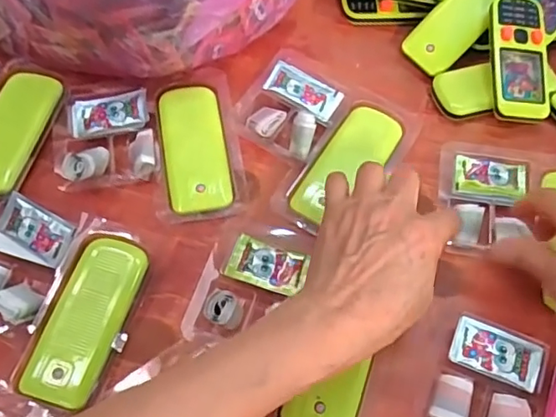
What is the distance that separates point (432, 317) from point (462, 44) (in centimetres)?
23.4

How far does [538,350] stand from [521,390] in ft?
0.09

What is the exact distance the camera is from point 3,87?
43.3cm

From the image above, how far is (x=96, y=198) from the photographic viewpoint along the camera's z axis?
0.41 m

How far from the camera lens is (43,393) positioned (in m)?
0.34

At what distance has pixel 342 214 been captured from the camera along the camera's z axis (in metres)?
0.32

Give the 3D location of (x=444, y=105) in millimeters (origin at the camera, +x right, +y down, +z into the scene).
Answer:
(134, -83, 432)

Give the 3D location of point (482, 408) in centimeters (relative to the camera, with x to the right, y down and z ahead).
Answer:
(12.4, 12.1, 32.1)

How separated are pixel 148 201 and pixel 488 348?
0.829ft

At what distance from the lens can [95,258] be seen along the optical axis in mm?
366

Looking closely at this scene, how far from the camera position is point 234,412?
251 millimetres

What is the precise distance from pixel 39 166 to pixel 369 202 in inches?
9.91

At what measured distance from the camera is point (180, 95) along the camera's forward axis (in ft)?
1.39

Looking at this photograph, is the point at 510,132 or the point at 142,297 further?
the point at 510,132

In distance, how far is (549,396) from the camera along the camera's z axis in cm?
32.3

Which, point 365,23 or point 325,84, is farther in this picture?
point 365,23

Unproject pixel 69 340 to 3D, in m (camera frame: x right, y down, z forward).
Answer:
(-0.128, 0.082, 0.349)

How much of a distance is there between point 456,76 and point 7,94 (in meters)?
0.35

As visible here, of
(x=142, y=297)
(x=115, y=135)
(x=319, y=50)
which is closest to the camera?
(x=142, y=297)

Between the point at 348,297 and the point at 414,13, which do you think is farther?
the point at 414,13

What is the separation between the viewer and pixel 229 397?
25.1 centimetres

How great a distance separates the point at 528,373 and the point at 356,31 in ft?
1.05

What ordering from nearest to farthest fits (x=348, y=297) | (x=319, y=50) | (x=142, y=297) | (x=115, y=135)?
(x=348, y=297)
(x=142, y=297)
(x=115, y=135)
(x=319, y=50)
